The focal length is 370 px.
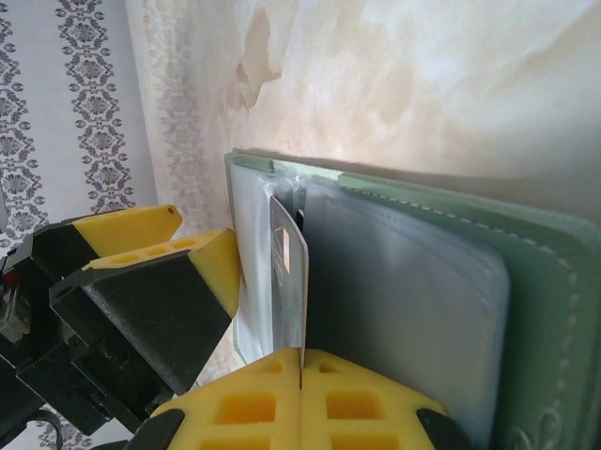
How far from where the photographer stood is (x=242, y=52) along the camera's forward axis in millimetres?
143

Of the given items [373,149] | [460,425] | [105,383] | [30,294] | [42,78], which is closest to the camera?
[460,425]

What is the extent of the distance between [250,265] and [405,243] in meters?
0.099

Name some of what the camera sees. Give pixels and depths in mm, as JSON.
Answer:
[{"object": "wallet", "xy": [544, 272], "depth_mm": 48}, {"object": "card", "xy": [289, 272], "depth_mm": 112}]

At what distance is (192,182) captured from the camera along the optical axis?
0.952ft

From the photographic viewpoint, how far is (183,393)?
0.145 m

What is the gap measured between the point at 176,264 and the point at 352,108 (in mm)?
88

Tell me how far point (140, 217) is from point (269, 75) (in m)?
0.157

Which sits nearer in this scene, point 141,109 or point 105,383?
point 105,383

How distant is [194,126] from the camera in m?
0.245

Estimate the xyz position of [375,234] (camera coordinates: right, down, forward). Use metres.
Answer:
(0.016, 0.001, 0.078)

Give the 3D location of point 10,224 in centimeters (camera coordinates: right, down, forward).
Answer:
(-45.2, -0.7, 57.0)

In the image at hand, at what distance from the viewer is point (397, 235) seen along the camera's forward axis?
0.235ft

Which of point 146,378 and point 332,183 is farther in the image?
point 146,378

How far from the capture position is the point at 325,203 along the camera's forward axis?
0.319ft

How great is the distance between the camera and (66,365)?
5.52 inches

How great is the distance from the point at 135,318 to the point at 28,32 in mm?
671

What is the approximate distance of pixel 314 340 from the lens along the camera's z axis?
113 millimetres
